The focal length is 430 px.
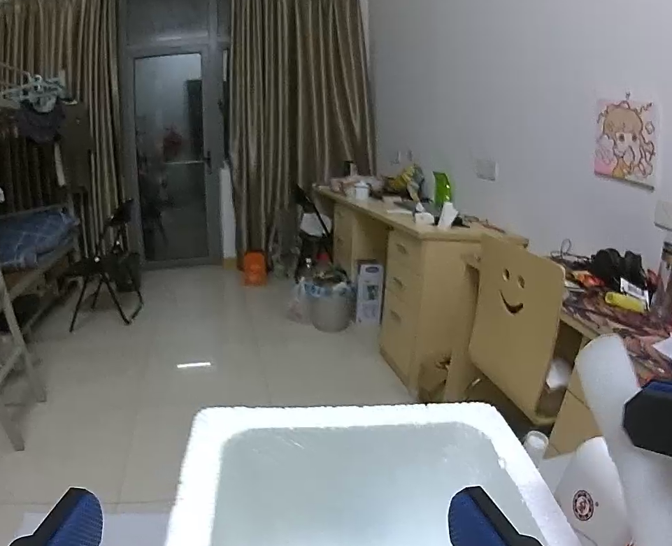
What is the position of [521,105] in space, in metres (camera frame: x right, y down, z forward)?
(0.886, -0.830, 1.813)

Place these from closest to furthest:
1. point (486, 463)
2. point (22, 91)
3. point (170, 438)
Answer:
point (486, 463) < point (170, 438) < point (22, 91)

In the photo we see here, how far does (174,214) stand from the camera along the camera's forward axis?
354.0 centimetres

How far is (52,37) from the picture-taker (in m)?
2.616

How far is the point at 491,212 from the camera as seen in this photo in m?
2.148

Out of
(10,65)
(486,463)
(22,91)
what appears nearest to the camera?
(486,463)

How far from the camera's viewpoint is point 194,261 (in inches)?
145.69

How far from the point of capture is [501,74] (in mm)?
1908

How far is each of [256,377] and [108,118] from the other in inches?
99.01

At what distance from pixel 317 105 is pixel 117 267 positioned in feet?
6.781

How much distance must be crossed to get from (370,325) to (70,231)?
231.8 cm

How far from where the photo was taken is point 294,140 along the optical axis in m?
3.508

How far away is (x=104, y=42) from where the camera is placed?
279.7 cm

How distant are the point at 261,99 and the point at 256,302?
1.698 metres

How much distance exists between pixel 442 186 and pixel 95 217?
2.638 metres

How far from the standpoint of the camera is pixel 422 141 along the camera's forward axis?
2.806m

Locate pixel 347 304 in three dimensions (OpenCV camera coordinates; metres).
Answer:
(0.065, 0.181, 2.497)

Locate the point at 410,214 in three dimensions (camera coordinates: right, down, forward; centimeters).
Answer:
(38.3, -30.7, 218.0)

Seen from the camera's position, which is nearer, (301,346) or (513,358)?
(513,358)

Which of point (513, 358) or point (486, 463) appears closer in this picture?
point (486, 463)

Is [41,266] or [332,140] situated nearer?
[41,266]

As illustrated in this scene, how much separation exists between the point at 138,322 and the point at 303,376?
3.943 ft

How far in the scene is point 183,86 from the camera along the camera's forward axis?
3282mm
